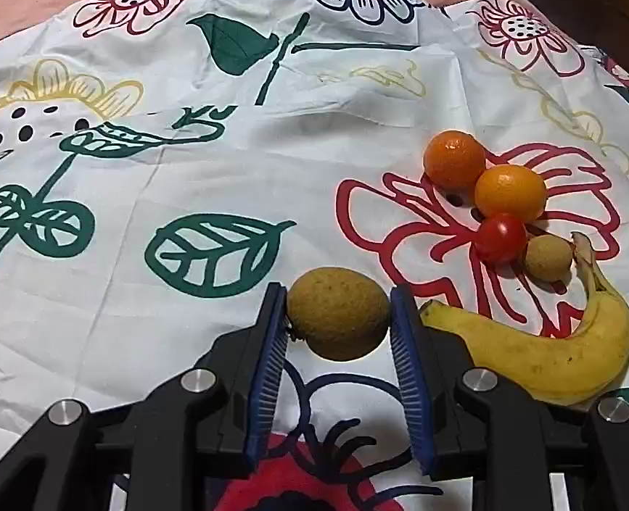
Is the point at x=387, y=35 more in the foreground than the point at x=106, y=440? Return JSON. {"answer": false}
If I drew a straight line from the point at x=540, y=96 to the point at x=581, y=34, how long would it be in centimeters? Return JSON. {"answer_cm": 271}
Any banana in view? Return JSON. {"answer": true}
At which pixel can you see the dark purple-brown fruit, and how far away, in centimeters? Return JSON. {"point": null, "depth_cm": null}
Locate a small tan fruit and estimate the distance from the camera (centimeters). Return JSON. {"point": [549, 256], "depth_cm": 22}
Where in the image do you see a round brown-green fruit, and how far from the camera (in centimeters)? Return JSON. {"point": [339, 324], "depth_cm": 11}
